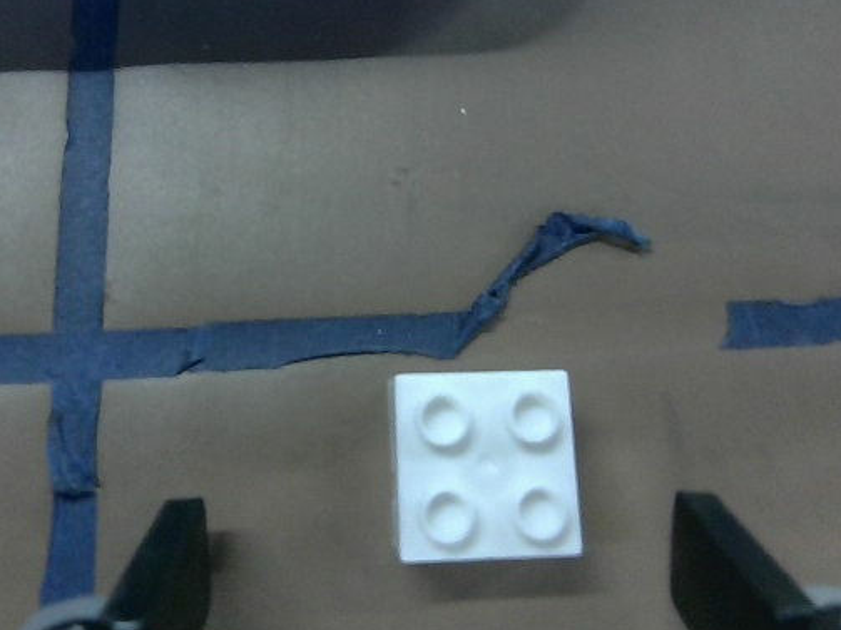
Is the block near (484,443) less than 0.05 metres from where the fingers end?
yes
